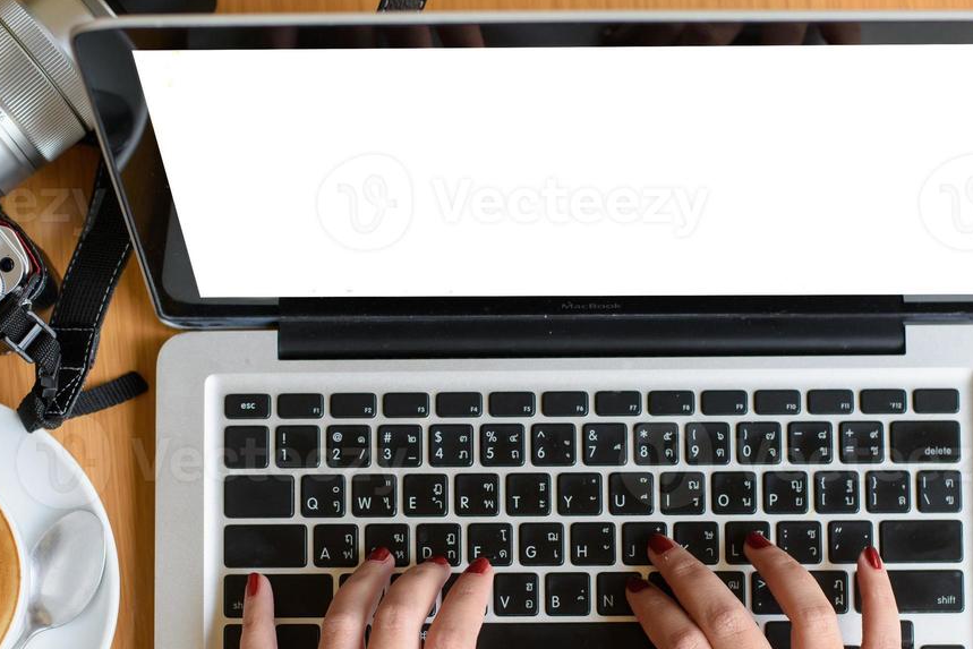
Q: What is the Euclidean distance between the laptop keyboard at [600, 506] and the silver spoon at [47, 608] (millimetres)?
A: Roughly 208 millimetres.
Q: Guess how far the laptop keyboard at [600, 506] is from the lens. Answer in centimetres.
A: Roughly 53.2 centimetres.
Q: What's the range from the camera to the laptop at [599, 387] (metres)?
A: Roughly 0.539 metres.
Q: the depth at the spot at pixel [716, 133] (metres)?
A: Roughly 0.456 metres.
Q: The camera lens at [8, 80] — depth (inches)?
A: Roughly 20.0 inches.
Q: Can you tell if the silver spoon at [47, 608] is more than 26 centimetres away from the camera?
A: Yes.
